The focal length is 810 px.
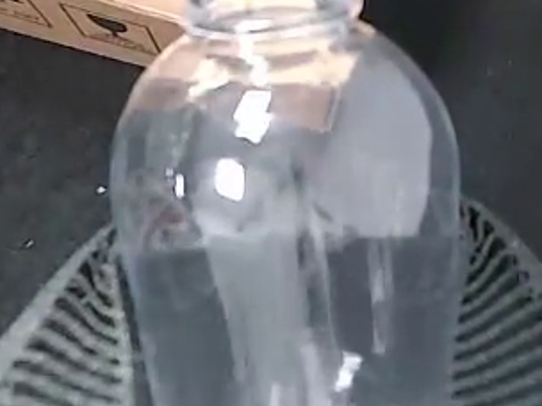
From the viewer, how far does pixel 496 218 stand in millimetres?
218

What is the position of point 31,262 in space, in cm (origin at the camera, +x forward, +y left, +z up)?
(22.7, 6.4, -1.5)

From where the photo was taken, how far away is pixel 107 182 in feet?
0.76

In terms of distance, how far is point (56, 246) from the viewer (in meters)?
0.23

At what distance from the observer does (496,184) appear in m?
0.22

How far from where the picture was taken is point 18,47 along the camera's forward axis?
23.9 cm

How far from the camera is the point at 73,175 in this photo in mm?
231

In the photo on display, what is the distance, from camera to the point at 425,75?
232 mm

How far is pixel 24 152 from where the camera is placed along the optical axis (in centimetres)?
23.4

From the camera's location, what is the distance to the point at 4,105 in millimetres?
237
